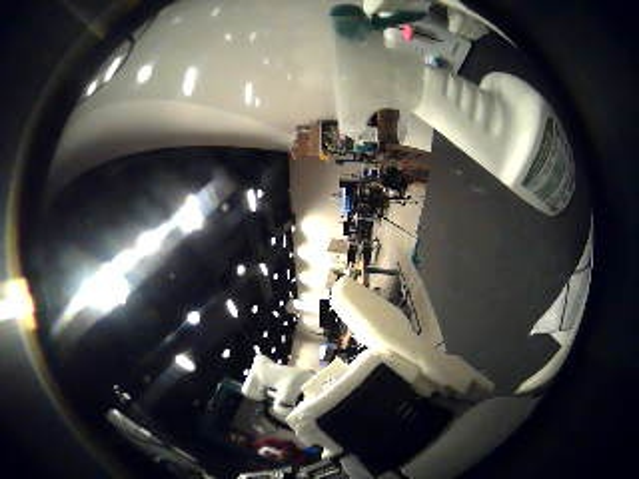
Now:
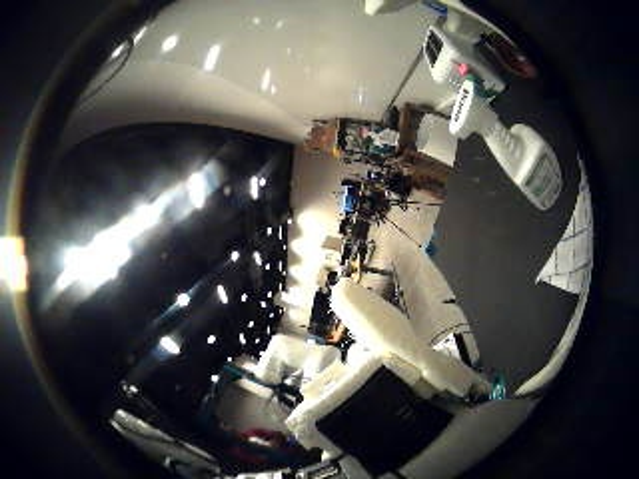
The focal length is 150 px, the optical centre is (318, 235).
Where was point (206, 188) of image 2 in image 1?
[204, 207]
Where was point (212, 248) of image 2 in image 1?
[217, 264]
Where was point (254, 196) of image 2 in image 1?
[253, 209]
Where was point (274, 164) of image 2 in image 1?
[272, 174]
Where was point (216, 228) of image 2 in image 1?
[219, 245]
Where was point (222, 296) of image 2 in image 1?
[232, 310]
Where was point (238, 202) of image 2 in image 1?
[238, 217]
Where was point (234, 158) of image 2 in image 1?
[229, 174]
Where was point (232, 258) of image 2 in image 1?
[238, 272]
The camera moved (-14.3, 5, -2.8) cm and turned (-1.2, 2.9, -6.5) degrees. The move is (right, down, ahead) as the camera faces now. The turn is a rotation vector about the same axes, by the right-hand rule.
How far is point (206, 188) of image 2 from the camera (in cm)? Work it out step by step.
In image 1: (204, 207)
Lens distortion: too large to triangulate
Depth by eye ~ 258.7 cm
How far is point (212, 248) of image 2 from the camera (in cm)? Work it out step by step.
In image 1: (217, 264)
Lens distortion: too large to triangulate
Depth by eye ~ 299.3 cm
